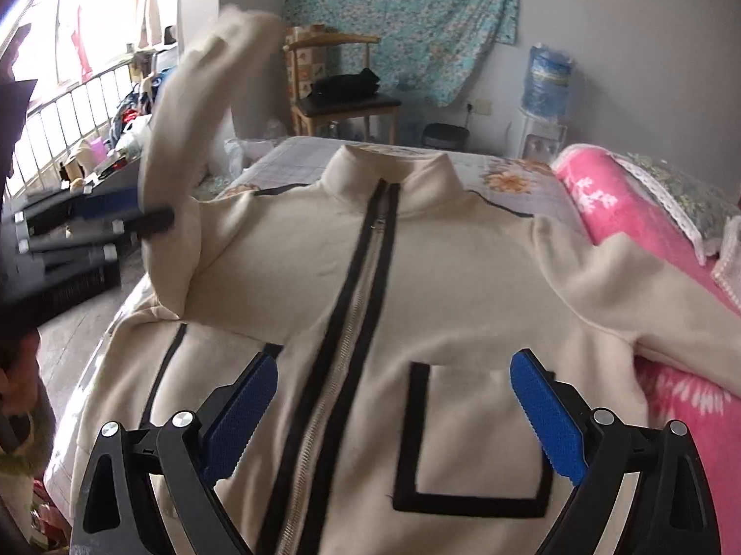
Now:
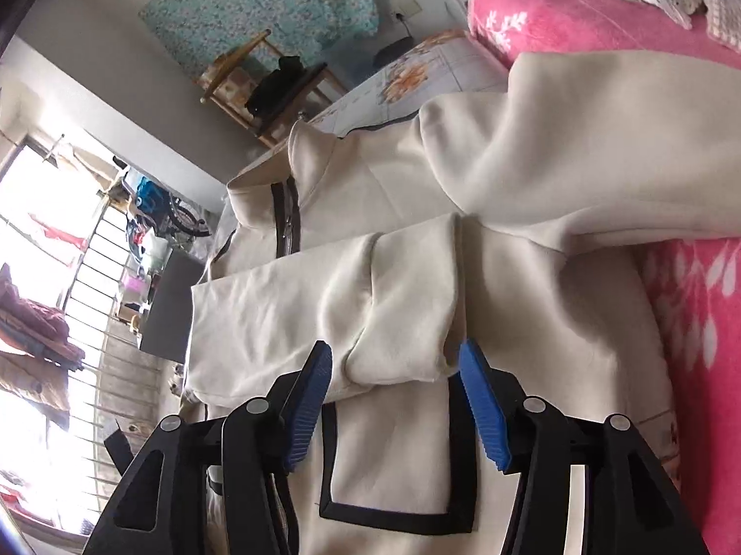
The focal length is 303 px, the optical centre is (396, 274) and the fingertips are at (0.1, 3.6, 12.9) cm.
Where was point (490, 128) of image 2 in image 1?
[583, 261]
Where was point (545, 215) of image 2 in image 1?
[611, 327]
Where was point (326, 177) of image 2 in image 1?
[439, 210]
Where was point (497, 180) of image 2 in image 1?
[586, 295]
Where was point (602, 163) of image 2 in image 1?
[644, 314]
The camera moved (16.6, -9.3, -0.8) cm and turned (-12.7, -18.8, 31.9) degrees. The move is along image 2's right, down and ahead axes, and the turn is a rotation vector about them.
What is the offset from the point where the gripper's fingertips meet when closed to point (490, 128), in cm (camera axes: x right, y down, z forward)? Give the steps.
Same point in image 1: (583, 261)
Lens distortion: too large to triangulate
Depth by eye ≈ 20.5 cm
Right of the camera ≈ 7.2 cm
Down from the camera ≈ -11.2 cm
Offset = (right, down, depth) - fingertips = (7.2, -11.2, 20.5) - (0.1, 3.6, 12.9) = (7.1, -14.8, 7.6) cm
Between the fingers? no
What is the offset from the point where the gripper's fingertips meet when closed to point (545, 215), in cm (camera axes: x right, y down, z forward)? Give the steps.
Same point in image 1: (611, 327)
Lens distortion: too large to triangulate
Depth by eye ≈ 15.9 cm
Right of the camera ≈ 8.7 cm
Down from the camera ≈ -3.5 cm
Offset = (right, down, depth) - fingertips = (8.7, -3.5, 15.9) - (0.1, 3.6, 12.9) = (8.6, -7.1, 3.0) cm
Between the fingers? no
